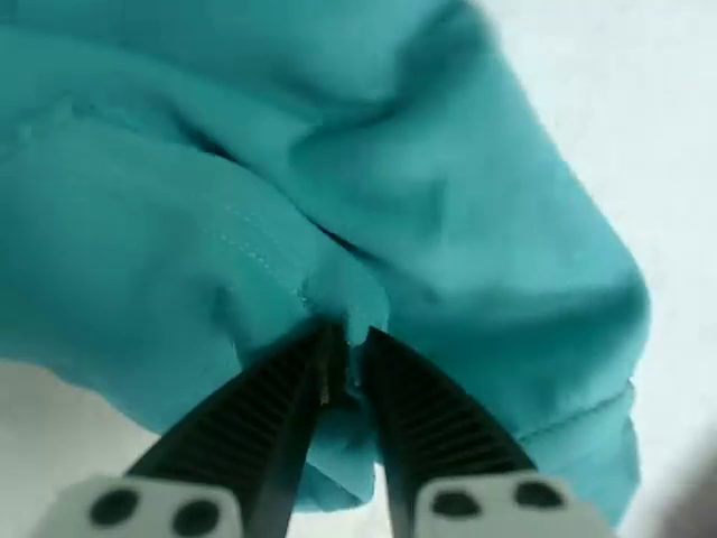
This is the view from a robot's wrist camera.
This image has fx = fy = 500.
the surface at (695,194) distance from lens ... 0.152 m.
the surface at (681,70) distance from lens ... 0.144 m.
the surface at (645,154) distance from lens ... 0.149 m.
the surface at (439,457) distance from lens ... 0.087 m.
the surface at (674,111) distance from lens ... 0.147 m.
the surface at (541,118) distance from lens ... 0.148 m.
